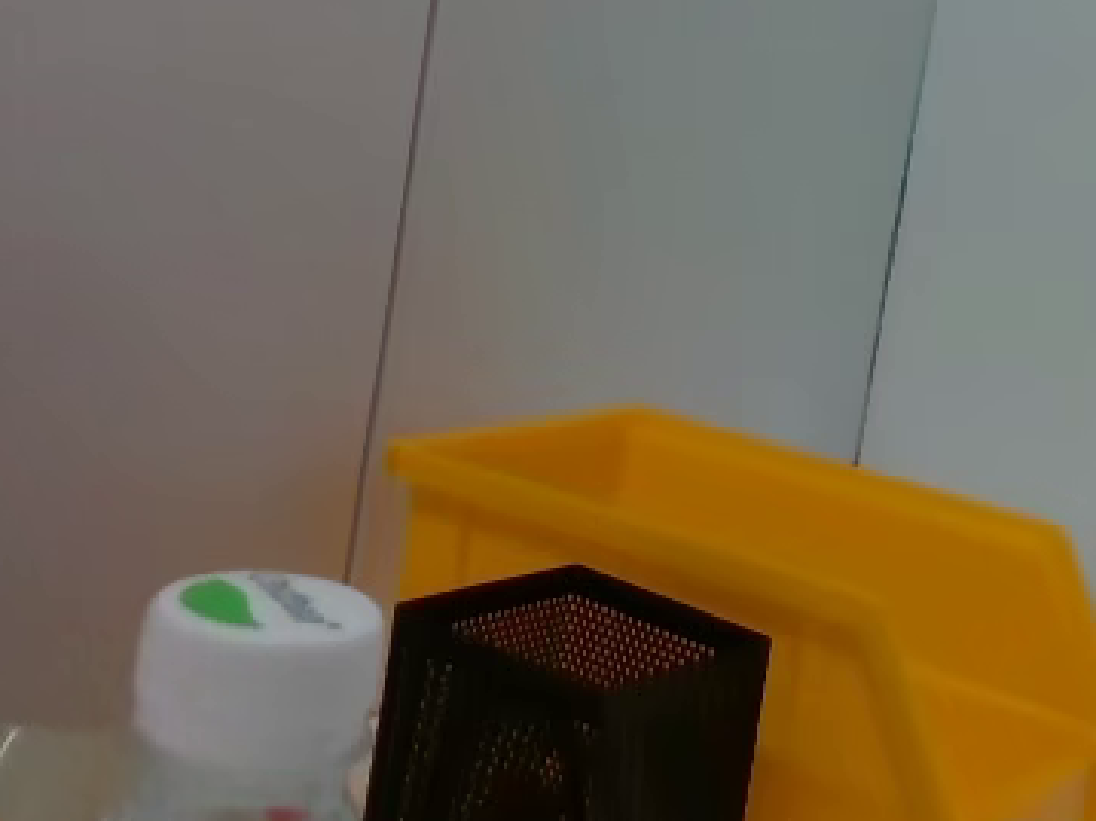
**Question:** Width across the bottle cap at (261,663), please. (Unit: m) Answer in JSON.
**Answer:** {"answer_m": 0.031}

**Question:** Estimate how far from the lens the bottle cap at (261,663) is. (Unit: m) Answer in JSON.
**Answer:** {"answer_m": 0.249}

